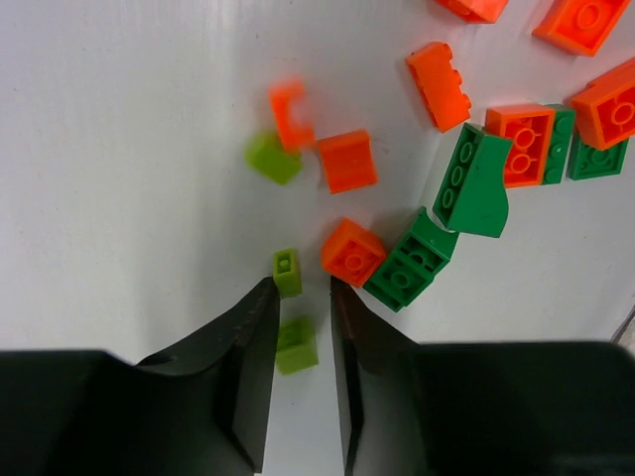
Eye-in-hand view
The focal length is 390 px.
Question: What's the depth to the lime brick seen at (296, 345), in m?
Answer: It's about 0.153 m away.

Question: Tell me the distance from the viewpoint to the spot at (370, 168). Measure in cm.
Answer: It's 12.4 cm away.

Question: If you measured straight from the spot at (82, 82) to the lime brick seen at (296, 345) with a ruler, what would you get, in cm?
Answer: Straight line: 11.3 cm.

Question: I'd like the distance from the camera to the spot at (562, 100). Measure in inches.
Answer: Maybe 4.8 in.

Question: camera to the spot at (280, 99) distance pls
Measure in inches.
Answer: The spot at (280, 99) sits about 4.5 in away.

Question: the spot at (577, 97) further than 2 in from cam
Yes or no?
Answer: Yes

